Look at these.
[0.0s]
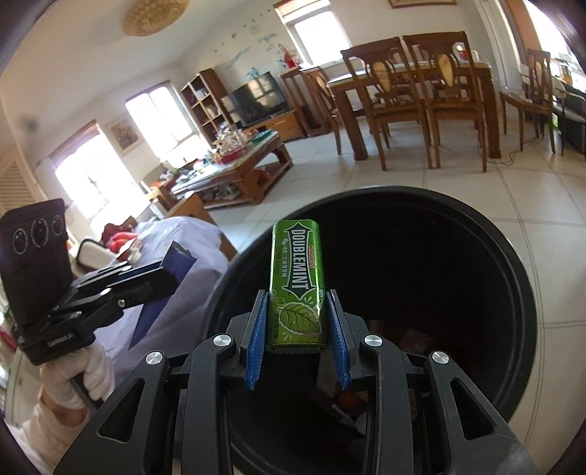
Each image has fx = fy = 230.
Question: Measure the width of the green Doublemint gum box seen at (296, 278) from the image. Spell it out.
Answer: Three centimetres.

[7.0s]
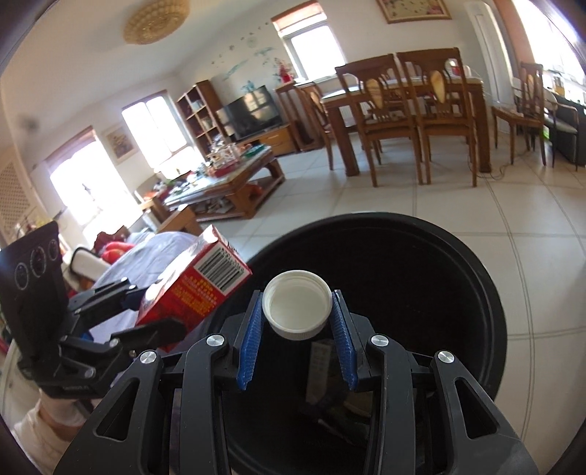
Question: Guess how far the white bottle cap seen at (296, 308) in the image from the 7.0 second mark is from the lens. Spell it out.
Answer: Eleven centimetres.

